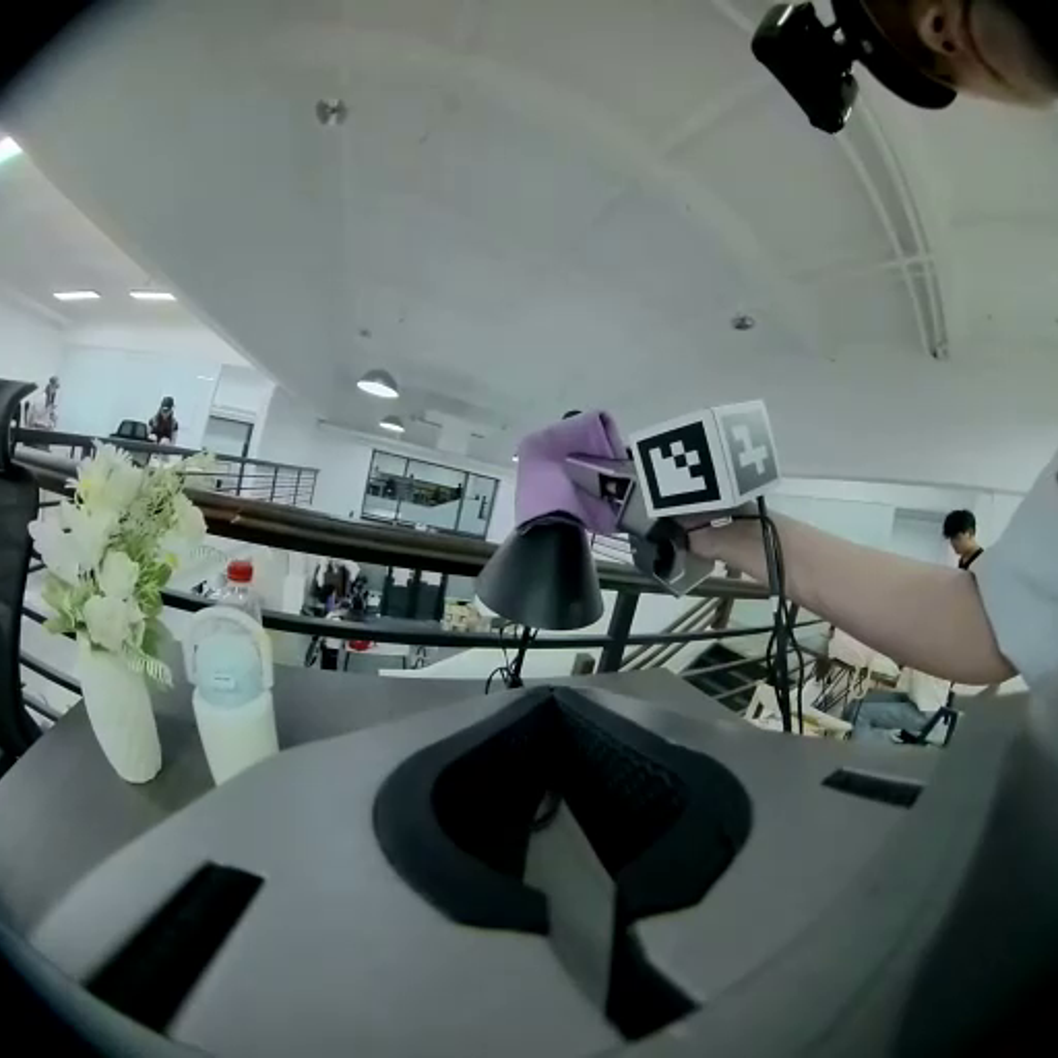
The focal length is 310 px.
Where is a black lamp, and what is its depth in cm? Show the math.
Position in the image: (538, 581)
Edge pixels: (497, 612), (595, 578)
Size in pixels = sqrt((595 - 497)^2 + (612 - 578)^2) = 104 px
True size ≈ 10.5 cm
Distance from the camera = focal length * true size / size in pixels = 310 * 10.5 / 104 = 31.3 cm
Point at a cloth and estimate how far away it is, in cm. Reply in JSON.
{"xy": [546, 490], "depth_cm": 32.7}
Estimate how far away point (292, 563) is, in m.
5.29
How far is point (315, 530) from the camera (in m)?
0.51
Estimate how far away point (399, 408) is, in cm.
535.1
